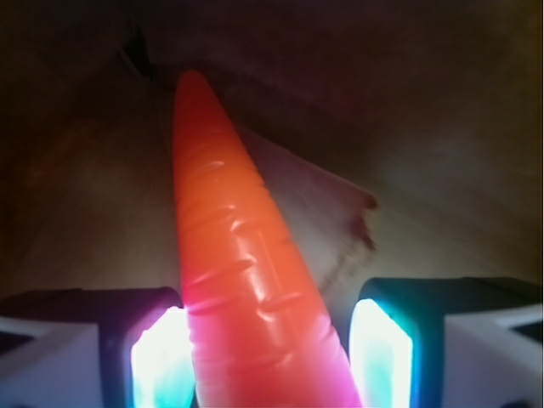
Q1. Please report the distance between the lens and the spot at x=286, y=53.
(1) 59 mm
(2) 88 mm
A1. (2)

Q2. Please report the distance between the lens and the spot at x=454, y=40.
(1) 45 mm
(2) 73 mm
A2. (2)

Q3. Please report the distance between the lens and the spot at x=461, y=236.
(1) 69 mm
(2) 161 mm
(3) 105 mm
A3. (3)

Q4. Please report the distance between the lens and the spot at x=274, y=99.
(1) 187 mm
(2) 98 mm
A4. (2)

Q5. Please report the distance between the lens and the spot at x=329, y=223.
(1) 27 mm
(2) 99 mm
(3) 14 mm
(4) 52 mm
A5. (2)

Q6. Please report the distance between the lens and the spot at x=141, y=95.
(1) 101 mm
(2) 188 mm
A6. (1)

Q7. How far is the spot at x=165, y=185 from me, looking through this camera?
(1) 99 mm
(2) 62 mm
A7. (1)

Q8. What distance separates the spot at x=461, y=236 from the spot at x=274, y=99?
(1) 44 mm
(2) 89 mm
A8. (2)

